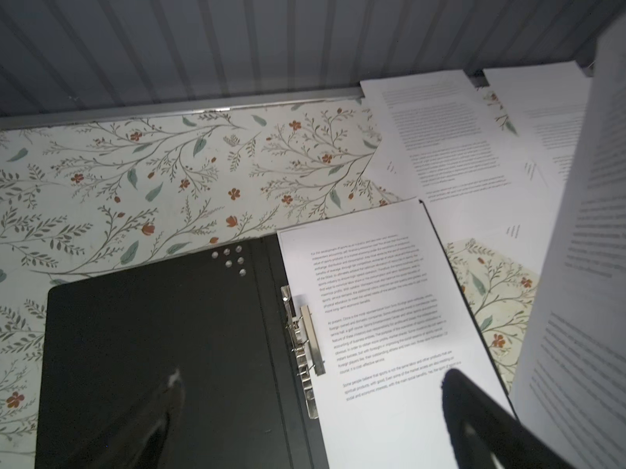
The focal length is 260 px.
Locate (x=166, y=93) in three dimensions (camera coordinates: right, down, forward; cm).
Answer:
(-24.0, -21.7, 43.2)

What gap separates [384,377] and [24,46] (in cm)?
59.0

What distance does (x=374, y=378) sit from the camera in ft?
0.98

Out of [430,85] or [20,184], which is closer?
[20,184]

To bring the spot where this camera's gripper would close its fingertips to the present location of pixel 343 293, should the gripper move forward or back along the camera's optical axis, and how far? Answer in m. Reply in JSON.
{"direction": "forward", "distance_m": 0.239}

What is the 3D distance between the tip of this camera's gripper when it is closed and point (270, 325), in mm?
230

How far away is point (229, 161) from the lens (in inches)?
15.29

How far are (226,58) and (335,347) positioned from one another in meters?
0.42

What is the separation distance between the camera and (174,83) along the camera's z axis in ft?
1.38

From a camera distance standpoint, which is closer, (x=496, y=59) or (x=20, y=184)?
(x=20, y=184)

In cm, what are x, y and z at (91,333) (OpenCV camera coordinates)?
(-24.8, 10.4, 29.4)

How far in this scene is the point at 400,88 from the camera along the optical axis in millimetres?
468

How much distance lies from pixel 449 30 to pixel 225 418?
60.3 centimetres

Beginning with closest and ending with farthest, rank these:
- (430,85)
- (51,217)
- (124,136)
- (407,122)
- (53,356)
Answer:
(53,356)
(51,217)
(124,136)
(407,122)
(430,85)

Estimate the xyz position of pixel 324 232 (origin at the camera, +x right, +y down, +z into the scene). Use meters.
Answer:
(0.016, -0.003, 0.360)

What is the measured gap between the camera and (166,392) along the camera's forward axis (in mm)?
84

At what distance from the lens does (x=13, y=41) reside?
33.0cm

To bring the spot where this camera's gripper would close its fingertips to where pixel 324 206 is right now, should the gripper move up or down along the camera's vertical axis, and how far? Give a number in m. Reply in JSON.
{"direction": "up", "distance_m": 0.088}

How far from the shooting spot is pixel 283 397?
28.6 centimetres

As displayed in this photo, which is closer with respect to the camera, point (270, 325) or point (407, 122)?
point (270, 325)

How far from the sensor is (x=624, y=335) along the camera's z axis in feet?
0.42

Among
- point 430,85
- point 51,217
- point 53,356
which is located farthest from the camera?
point 430,85

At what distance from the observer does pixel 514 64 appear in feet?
1.70

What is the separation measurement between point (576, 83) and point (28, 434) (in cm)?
94.7

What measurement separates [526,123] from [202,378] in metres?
0.62

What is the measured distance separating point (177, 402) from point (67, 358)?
0.977 feet

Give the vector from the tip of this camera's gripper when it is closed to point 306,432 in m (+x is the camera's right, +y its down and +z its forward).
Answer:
(-0.005, 0.143, 0.182)
